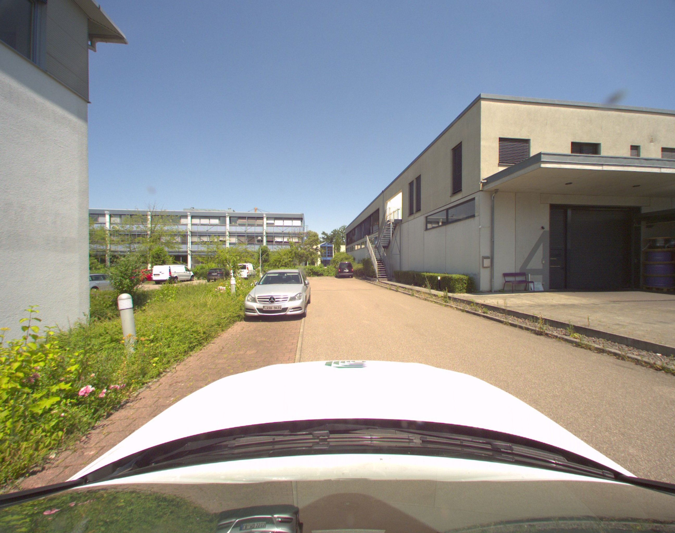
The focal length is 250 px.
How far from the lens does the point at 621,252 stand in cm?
1318

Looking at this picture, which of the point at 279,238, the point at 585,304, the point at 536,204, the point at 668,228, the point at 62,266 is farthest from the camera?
the point at 279,238

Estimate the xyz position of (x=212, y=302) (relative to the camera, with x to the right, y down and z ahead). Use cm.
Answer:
(-363, 103, 705)

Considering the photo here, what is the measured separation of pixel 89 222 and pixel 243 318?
5283 mm

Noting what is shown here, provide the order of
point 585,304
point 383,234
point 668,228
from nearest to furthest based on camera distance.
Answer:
point 585,304 → point 668,228 → point 383,234

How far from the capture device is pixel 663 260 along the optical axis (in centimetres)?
1198

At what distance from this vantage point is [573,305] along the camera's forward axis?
8228 mm

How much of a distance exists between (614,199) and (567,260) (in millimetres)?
3783

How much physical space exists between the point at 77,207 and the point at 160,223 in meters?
31.7

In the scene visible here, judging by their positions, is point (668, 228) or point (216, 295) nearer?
point (216, 295)

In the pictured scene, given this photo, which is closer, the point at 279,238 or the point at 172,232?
the point at 172,232

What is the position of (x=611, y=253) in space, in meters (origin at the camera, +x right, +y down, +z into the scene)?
(13.98, -0.58, 13.13)

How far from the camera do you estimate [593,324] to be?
18.5 ft

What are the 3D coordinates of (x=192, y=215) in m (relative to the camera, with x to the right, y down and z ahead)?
(-24.31, -7.98, 40.98)

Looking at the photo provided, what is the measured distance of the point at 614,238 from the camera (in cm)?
1310

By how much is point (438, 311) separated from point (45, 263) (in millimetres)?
10966

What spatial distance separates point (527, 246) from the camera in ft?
39.8

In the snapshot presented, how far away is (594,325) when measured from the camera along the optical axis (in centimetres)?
554

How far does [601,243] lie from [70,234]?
21.7m

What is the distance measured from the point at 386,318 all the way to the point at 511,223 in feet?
29.1

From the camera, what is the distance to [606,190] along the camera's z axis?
1182cm

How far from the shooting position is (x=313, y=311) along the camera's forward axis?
8.66 metres

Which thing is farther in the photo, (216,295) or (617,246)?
(617,246)
